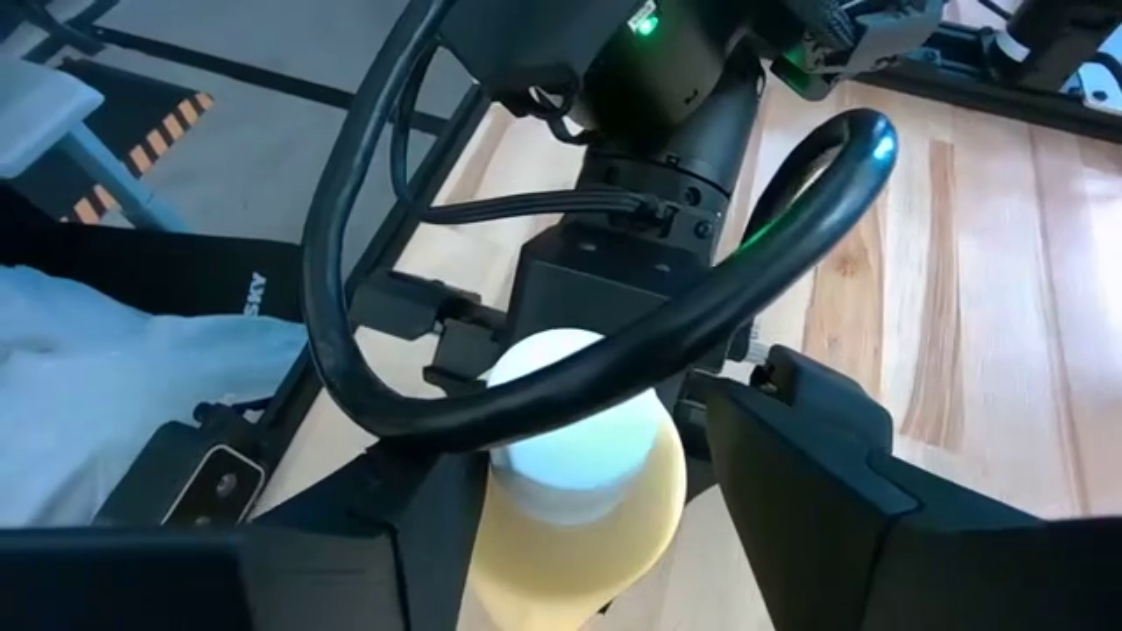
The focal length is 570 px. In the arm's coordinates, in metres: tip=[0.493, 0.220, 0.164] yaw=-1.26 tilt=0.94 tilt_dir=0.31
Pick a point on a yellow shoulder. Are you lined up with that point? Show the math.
Yellow shoulder: pixel (579, 528)
Going straight down, the gripper lands at: (583, 563)
Error right in the image: about -0.007 m
Error up in the image: about -0.022 m (measured parallel to the ground, though from here the point appears above the landing spot)
Image right, in the arm's axes = (cos(yaw), sin(yaw)) = (cos(-1.26), sin(-1.26)) = (0.306, -0.952)
Image up, in the arm's axes = (-sin(yaw), cos(yaw)) = (0.952, 0.306)
Move = error right * image right + error up * image up = -0.007 * (0.306, -0.952) + (-0.022) * (0.952, 0.306) = (-0.023, 0.000) m
New position = tip + move = (0.493, 0.220) + (-0.023, 0.000) = (0.470, 0.220) m
Length of the move = sqrt((-0.023)^2 + 0.000^2) = 0.023 m
Lined up (within 0.02 m)? 0.023 >= 0.02, so no
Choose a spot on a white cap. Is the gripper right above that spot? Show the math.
White cap: pixel (582, 463)
Going straight down, the gripper lands at: (583, 563)
Error right in the image: about -0.007 m
Error up in the image: about -0.016 m (measured parallel to the ground, though from here the point appears above the landing spot)
Image right, in the arm's axes = (cos(yaw), sin(yaw)) = (cos(-1.26), sin(-1.26)) = (0.306, -0.952)
Image up, in the arm's axes = (-sin(yaw), cos(yaw)) = (0.952, 0.306)
Move = error right * image right + error up * image up = -0.007 * (0.306, -0.952) + (-0.016) * (0.952, 0.306) = (-0.017, 0.002) m
New position = tip + move = (0.493, 0.220) + (-0.017, 0.002) = (0.476, 0.222) m
Length of the move = sqrt((-0.017)^2 + 0.002^2) = 0.017 m
Lined up (within 0.02 m)? 0.017 < 0.02, so yes
